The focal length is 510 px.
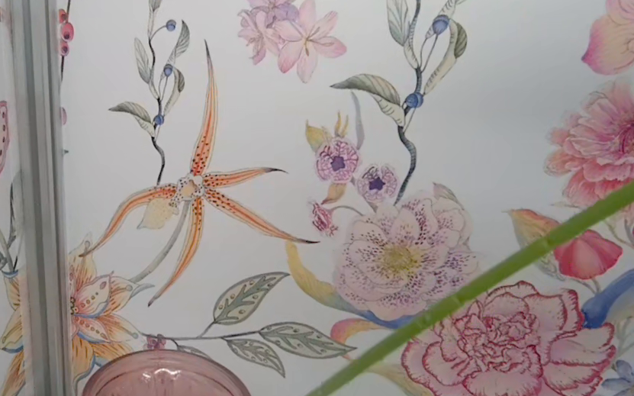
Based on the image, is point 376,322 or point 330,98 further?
point 376,322

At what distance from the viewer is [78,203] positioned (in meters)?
0.50

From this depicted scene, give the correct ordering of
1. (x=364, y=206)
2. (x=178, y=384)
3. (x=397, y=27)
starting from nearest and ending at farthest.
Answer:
(x=178, y=384), (x=397, y=27), (x=364, y=206)

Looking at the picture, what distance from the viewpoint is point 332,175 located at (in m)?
0.50

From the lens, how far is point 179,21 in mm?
464

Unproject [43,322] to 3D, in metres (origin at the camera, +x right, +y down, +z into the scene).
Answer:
(-0.296, 0.129, 0.504)

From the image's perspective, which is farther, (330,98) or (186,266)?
(186,266)

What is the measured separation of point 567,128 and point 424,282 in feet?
0.51

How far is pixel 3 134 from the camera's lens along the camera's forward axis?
426 mm

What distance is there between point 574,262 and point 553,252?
1.7cm

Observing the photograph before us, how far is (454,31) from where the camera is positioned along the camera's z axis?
18.57 inches

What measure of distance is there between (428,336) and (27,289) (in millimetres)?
403

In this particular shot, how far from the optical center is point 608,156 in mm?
495

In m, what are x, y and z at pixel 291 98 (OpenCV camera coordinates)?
(-0.026, -0.083, 0.481)

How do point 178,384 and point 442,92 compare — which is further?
point 442,92

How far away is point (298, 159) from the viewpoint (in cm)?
49.4

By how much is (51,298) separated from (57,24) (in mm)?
269

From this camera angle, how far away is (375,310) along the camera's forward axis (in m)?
0.53

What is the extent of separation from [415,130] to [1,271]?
39.9cm

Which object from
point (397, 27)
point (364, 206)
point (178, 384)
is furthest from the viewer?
point (364, 206)

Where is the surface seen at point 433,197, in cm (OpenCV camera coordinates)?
(9.2, 0.0, 50.2)

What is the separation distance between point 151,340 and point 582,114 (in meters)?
0.43

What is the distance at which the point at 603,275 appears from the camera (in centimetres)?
51.7
